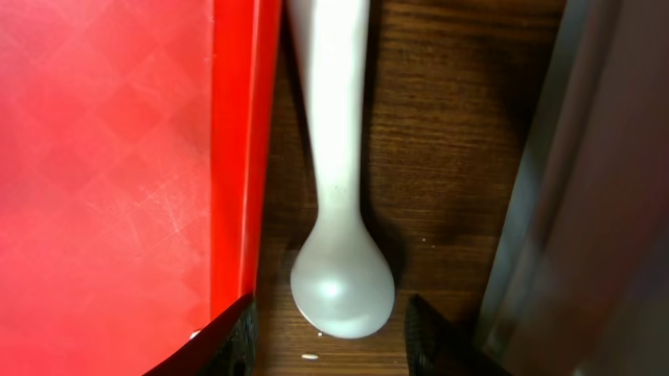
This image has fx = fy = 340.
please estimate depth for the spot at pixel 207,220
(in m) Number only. 0.103
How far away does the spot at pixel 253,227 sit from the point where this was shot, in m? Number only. 0.102
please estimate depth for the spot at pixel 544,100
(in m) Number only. 0.088
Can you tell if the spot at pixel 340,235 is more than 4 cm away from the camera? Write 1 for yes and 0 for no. 1
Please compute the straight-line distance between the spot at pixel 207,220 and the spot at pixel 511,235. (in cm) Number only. 9.6
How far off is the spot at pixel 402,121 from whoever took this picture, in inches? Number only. 3.6
